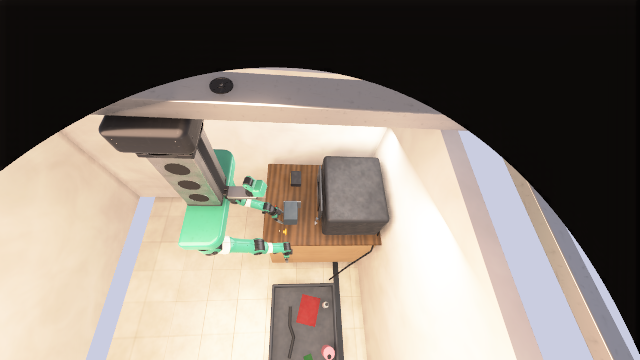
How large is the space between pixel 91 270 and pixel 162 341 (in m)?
0.923

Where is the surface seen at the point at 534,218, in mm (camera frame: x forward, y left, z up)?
(616, -521, -94)

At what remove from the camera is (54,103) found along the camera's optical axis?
1.5 cm

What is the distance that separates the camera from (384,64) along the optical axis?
1.9 centimetres

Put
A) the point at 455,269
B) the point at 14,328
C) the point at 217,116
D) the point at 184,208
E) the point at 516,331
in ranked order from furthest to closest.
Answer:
the point at 184,208, the point at 14,328, the point at 455,269, the point at 516,331, the point at 217,116

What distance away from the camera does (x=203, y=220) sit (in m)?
1.149

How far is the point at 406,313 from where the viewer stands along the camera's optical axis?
5.449ft

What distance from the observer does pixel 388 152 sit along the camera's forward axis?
6.668ft

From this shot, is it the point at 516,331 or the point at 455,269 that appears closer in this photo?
the point at 516,331

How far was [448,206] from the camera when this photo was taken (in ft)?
4.058

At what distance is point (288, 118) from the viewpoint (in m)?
0.701

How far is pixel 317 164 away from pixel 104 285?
2.398 meters

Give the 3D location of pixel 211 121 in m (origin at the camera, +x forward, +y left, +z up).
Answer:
(1.934, 0.828, 0.447)

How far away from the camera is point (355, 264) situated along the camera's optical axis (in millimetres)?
2911

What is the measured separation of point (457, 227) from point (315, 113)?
897 mm

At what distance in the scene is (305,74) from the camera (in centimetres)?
158.9

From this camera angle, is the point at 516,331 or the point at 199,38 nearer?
the point at 199,38

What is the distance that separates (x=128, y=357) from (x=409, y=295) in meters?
2.568

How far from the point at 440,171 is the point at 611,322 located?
2.891ft

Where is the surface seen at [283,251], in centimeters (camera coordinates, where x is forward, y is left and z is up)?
(165.1, 23.8, -46.6)

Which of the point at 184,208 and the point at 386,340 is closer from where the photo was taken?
the point at 386,340

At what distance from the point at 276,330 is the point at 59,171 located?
90.42 inches

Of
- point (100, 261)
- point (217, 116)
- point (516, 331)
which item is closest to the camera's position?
point (217, 116)
